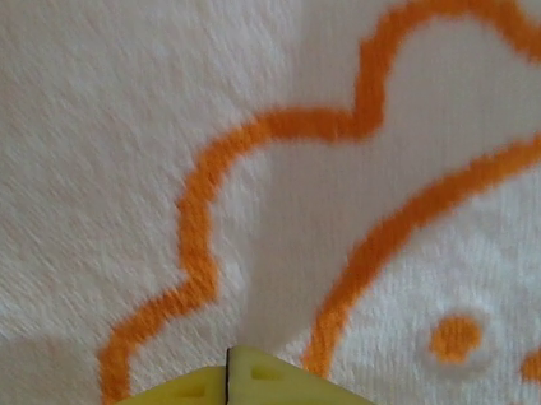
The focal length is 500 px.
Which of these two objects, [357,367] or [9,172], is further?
[357,367]

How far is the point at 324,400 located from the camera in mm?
70

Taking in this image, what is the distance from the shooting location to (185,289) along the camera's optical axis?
10.5cm

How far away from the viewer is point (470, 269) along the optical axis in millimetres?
116

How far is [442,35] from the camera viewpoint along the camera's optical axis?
106 mm

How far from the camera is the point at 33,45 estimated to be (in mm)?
91

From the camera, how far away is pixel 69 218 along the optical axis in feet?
0.32

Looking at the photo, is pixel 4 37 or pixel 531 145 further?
pixel 531 145

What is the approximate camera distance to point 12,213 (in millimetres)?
95

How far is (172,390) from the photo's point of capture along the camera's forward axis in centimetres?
7.5

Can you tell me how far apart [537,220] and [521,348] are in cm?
3.0

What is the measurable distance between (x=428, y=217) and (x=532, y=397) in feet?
0.17

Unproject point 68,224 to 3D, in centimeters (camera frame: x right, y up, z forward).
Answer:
(-4.1, -0.5, 9.8)

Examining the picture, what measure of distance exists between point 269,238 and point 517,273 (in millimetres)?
58

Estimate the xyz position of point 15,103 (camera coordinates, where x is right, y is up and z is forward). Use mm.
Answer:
(-49, 19, 92)

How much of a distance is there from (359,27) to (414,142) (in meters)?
0.03

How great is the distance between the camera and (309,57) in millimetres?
101

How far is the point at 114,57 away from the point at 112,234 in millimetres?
35

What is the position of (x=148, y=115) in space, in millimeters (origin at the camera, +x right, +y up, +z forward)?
(-24, 17, 97)

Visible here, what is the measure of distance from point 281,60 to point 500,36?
0.153ft
